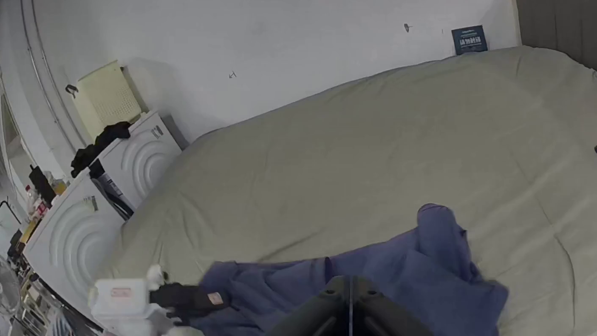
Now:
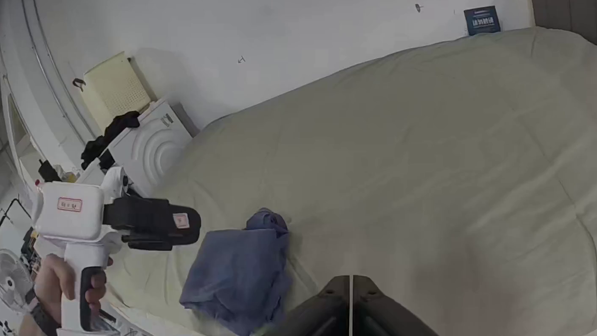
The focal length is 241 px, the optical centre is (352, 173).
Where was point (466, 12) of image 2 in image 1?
[454, 32]
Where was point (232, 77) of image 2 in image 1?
[223, 91]
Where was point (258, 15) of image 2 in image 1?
[251, 30]
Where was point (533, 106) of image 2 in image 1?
[515, 128]
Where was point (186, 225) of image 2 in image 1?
moved
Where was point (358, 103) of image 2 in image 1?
[346, 122]
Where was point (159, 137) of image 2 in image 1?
[149, 149]
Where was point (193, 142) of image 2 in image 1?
[183, 155]
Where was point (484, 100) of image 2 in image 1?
[468, 122]
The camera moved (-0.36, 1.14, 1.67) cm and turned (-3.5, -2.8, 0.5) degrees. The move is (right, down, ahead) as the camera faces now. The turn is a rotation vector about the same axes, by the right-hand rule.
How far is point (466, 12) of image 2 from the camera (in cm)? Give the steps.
Match in image 1: (454, 32)
Lens distortion: too large to triangulate
Estimated depth ≈ 92.5 cm
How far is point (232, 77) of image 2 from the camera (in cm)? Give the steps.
Match in image 1: (223, 91)
Lens distortion: too large to triangulate
Estimated depth ≈ 125.5 cm
